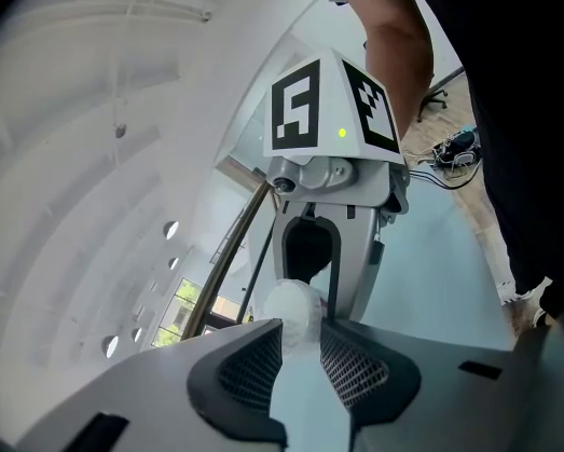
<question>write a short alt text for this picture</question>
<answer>a tilted wrist-camera view of gripper fingers around a whitish object, with another gripper device facing it and a person standing nearby.</answer>
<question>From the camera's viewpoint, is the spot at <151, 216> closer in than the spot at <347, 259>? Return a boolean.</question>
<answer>False</answer>
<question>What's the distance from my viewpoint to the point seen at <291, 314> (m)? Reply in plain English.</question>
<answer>0.12 m or so.</answer>
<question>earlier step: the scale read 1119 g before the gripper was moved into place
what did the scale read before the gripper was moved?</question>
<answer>the scale read 1119 g.</answer>
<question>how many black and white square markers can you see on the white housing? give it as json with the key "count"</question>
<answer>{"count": 2}</answer>
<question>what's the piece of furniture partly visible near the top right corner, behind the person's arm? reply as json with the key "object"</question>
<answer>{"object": "office chair"}</answer>
